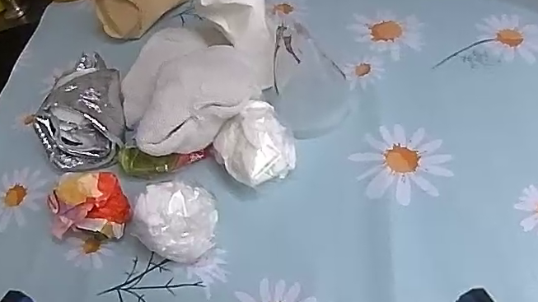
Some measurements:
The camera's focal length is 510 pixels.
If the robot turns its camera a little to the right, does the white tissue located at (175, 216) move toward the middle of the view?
no
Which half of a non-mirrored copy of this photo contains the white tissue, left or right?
left
